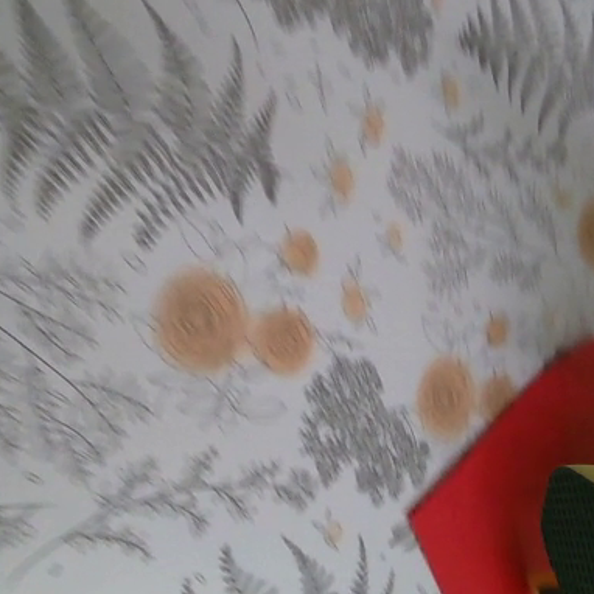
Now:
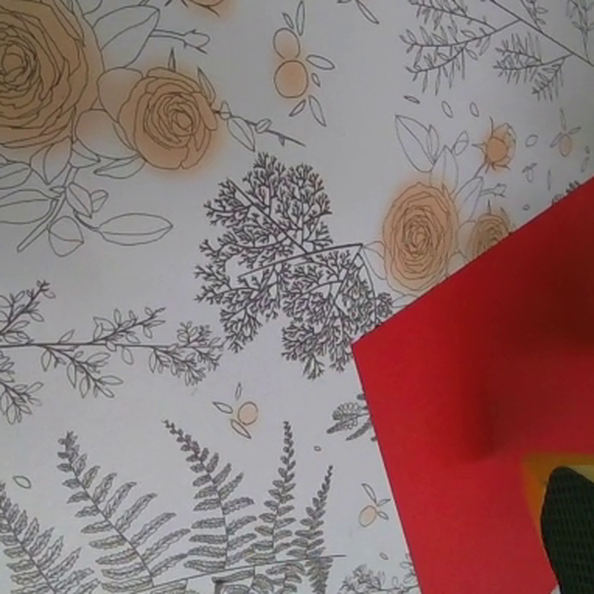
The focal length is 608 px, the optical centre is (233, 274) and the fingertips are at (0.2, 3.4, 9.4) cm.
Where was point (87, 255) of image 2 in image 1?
[237, 429]
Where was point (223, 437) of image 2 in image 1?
[319, 548]
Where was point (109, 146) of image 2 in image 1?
[249, 361]
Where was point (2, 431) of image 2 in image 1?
[189, 544]
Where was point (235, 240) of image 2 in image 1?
[323, 412]
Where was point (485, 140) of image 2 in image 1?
[487, 326]
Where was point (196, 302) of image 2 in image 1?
[300, 455]
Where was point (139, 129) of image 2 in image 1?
[266, 349]
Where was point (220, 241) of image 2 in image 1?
[313, 414]
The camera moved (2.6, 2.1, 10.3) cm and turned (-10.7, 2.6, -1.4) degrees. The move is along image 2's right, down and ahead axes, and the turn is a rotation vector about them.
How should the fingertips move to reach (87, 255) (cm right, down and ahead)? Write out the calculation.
In image 1: (237, 429)
Lens distortion: small
Corrected for the turn = (237, 429) rotated by (10.7, -2.6, 1.4) degrees = (207, 312)
Disparity in x = 207 - 87 = 120 px
Pixels from centre = 207 - 233 = -26 px
Depth = (focal length * move right - pixels from centre * move ahead) / disparity = (608 * 2.6 - (-26) * 10.3) / 120 = (1580.8 - (-267.8)) / 120 = 1848.6 / 120 = 15.4 cm
Right of the camera = (x - centre x) * depth / focal length = (87 - 233) * 15.4 / 608 = -3.7 cm
Down from the camera = (y - centre y) * depth / focal length = (255 - 274) * 15.4 / 608 = -0.5 cm
Offset = (right, down, depth) - fingertips = (-3.7, -0.5, 15.4) - (0.2, 3.4, 9.4) = (-3.9, -3.9, 6.0) cm
Between the fingers? no
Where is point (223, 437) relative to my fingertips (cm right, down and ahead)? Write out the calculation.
In image 1: (319, 548)
Lens distortion: small
Corrected for the turn = (319, 548) rotated by (10.7, -2.6, 1.4) degrees = (282, 421)
Disparity in x = 282 - 223 = 59 px
Pixels from centre = 282 - 233 = 49 px
Depth = (focal length * move right - pixels from centre * move ahead) / disparity = (608 * 2.6 - 49 * 10.3) / 59 = (1580.8 - 504.7) / 59 = 1076.1 / 59 = 18.2 cm
Right of the camera = (x - centre x) * depth / focal length = (223 - 233) * 18.2 / 608 = -0.3 cm
Down from the camera = (y - centre y) * depth / focal length = (437 - 274) * 18.2 / 608 = 4.9 cm
Offset = (right, down, depth) - fingertips = (-0.3, 4.9, 18.2) - (0.2, 3.4, 9.4) = (-0.5, 1.5, 8.8) cm
Between the fingers? no
